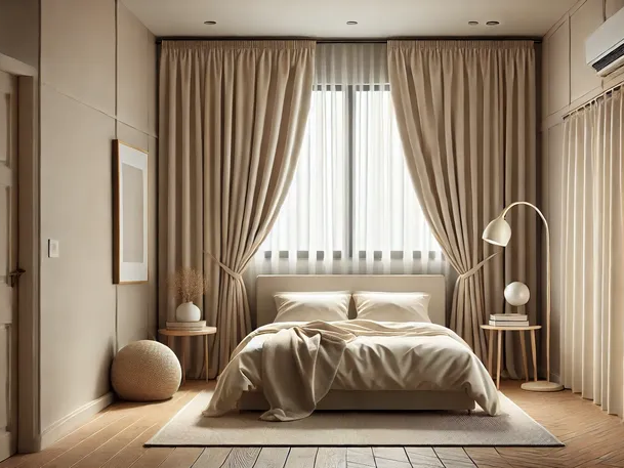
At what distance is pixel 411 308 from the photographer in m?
6.52

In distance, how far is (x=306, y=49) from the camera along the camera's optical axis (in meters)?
7.09

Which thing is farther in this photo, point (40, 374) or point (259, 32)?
point (259, 32)

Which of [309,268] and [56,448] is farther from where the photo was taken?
[309,268]

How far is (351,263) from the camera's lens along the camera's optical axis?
718 centimetres

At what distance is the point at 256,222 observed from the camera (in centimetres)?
700

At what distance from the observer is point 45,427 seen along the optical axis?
4629mm

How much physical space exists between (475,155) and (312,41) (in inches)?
70.1

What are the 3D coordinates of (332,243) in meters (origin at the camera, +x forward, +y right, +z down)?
(7.15, 0.19, 0.08)

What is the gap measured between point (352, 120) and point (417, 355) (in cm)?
271

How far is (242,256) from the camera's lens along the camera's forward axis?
7.03 meters

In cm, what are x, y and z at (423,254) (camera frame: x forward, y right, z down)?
(710, 101, 18)

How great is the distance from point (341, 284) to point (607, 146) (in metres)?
2.63

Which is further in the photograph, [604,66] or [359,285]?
[359,285]

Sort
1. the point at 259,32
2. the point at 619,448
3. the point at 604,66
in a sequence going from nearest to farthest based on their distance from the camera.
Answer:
the point at 619,448 → the point at 604,66 → the point at 259,32

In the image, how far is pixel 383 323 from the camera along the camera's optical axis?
596cm

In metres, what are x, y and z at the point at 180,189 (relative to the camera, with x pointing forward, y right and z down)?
(7.14, -1.18, -0.40)

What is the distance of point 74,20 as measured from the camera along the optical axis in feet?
16.9

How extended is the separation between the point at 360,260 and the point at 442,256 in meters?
0.74

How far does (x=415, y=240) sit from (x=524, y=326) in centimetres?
127

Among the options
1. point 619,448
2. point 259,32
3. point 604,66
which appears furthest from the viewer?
point 259,32

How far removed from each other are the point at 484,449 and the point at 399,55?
386cm

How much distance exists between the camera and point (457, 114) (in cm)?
698
